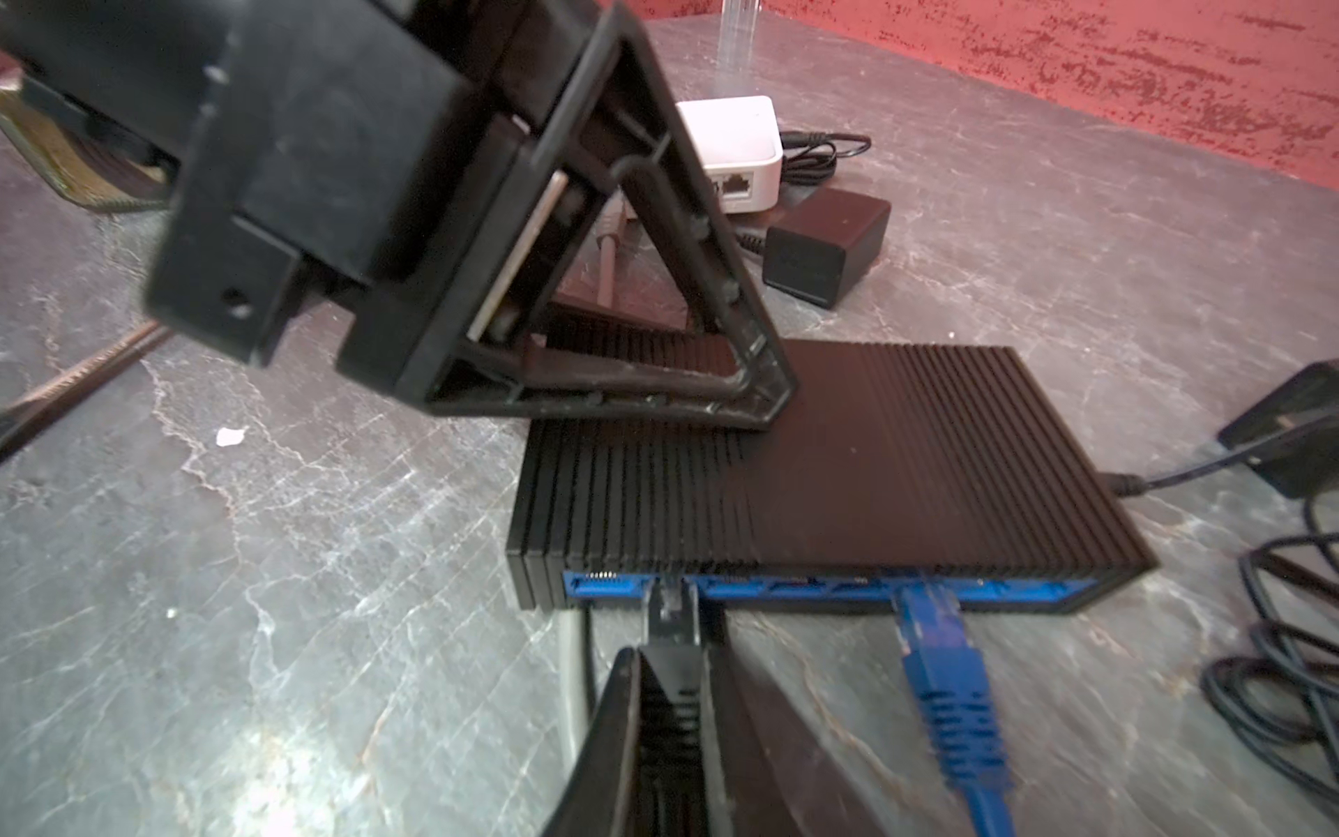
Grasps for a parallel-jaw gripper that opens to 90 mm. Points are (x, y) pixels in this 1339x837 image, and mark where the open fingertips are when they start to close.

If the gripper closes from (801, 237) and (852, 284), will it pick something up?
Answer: No

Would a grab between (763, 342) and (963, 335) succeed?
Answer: No

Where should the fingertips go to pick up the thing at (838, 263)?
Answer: [[736, 271], [908, 266]]

